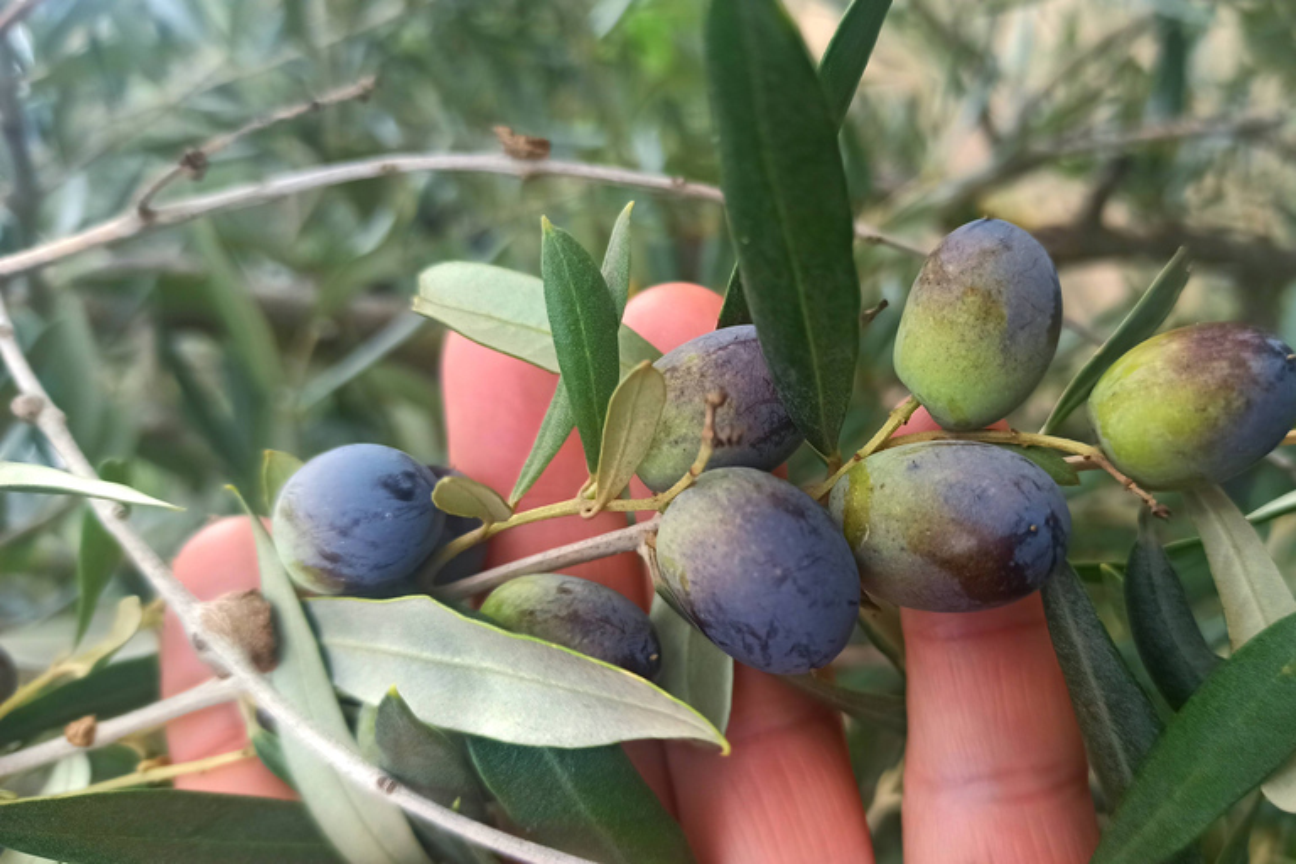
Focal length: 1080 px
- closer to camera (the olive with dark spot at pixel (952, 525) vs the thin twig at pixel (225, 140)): the olive with dark spot
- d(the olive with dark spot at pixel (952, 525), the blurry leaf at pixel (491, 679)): 44 millimeters
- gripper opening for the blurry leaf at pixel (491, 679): 10 millimeters
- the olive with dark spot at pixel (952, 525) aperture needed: 15 millimeters
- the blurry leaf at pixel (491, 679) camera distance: 101 millimeters
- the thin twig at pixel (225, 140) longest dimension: 32 millimeters
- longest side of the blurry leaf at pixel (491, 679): 40 millimeters
